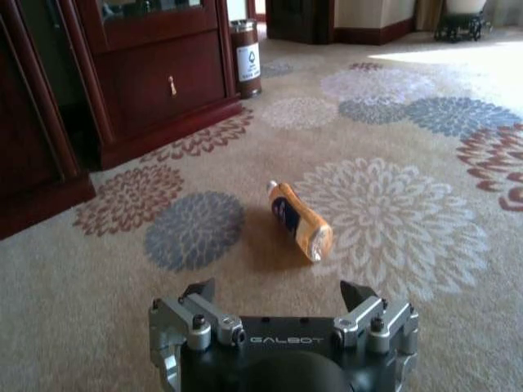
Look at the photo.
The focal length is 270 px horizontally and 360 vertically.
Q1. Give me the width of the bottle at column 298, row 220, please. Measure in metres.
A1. 0.061

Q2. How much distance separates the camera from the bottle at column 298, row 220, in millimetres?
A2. 534

